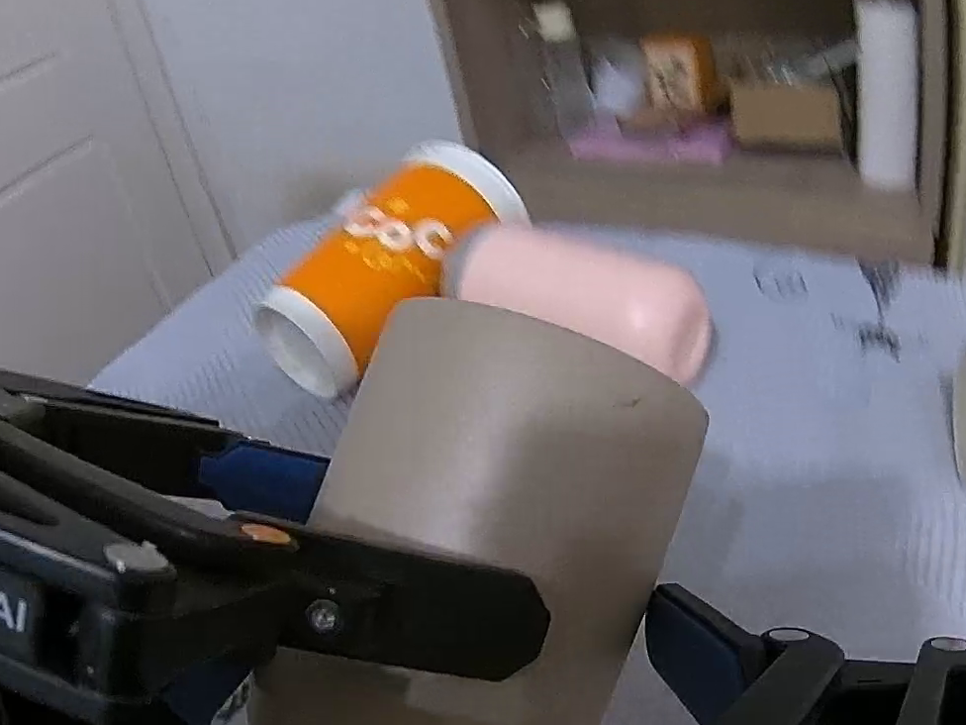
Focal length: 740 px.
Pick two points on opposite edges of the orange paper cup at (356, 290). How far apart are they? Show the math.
True size: about 15.9 cm
Endpoints: (277, 365), (492, 164)
Apparent size = sqrt((492 - 277)^2 + (365 - 164)^2) = 294 px
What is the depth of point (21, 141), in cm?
113.3
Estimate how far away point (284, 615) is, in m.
0.100
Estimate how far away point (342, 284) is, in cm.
35.1
